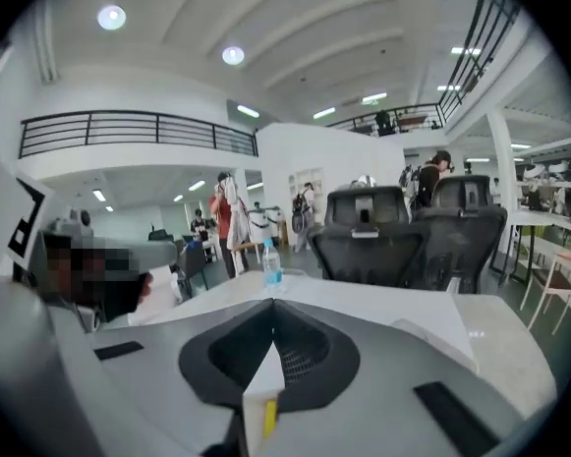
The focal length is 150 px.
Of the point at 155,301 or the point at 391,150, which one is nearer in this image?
the point at 155,301

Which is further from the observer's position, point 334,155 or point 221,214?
point 334,155

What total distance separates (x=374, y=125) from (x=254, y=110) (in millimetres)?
3844

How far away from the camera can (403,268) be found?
591 millimetres

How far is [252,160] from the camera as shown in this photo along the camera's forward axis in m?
4.157

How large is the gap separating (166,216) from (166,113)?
4383mm

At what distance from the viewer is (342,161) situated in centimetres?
305.1

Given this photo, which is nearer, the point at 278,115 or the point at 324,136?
the point at 324,136

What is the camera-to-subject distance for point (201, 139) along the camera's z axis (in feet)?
10.148

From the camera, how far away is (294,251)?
322.7cm

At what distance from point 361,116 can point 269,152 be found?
3046 millimetres

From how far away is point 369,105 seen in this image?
14.650 ft

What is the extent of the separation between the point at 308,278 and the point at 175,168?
12.337ft

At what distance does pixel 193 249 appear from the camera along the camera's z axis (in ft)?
4.951

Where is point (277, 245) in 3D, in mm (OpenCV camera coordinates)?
(-207, 445, 3941)

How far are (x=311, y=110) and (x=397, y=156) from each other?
191.76 inches

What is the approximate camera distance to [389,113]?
325.8 cm

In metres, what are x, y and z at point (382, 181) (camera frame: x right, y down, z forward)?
(1.998, -0.965, 2.716)

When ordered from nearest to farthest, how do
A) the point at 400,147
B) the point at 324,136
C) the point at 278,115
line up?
the point at 400,147 → the point at 324,136 → the point at 278,115

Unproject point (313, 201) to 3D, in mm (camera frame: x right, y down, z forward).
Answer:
(577, -555, 3080)

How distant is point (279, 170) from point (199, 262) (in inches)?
124.10

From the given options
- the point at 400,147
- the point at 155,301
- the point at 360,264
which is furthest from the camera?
the point at 400,147

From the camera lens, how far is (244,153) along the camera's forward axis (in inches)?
156.26
